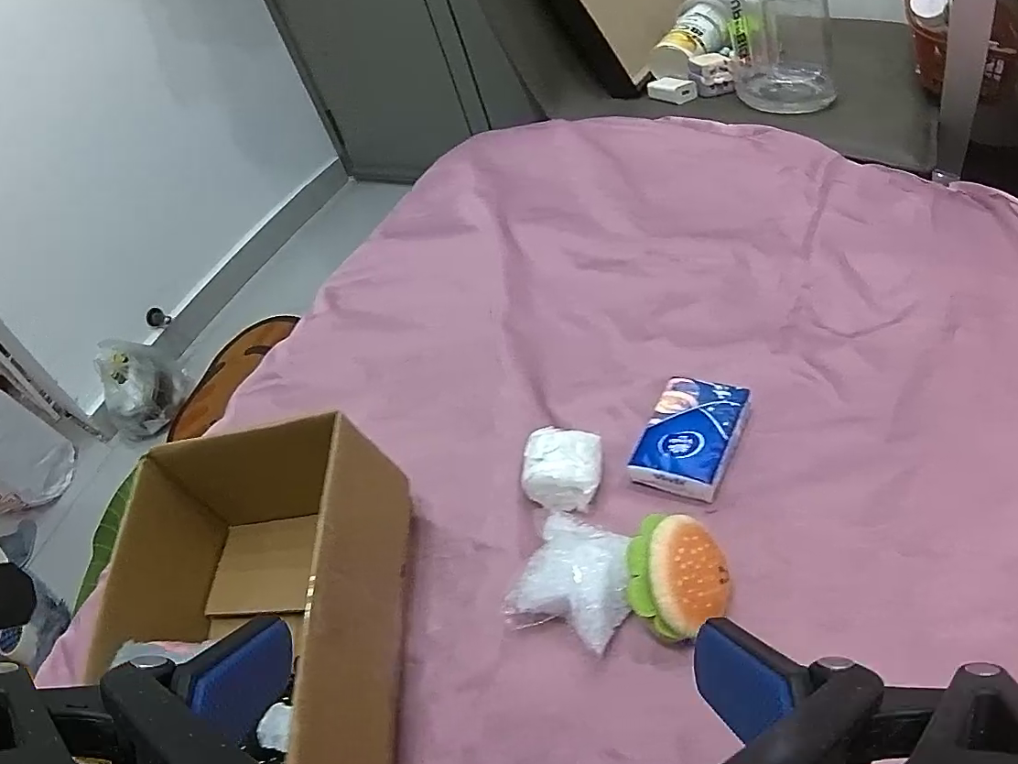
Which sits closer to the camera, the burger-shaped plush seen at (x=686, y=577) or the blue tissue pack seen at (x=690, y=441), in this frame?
The burger-shaped plush, it seems.
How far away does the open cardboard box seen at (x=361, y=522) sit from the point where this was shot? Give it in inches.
It's about 13.3in away.
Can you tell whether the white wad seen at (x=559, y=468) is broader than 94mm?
Nope
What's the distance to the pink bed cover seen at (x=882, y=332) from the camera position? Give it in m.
Maybe 0.381m.
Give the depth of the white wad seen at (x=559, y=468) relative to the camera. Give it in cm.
Depth: 36.6cm.
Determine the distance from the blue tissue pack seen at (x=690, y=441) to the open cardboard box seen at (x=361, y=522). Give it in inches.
I get 7.1in.
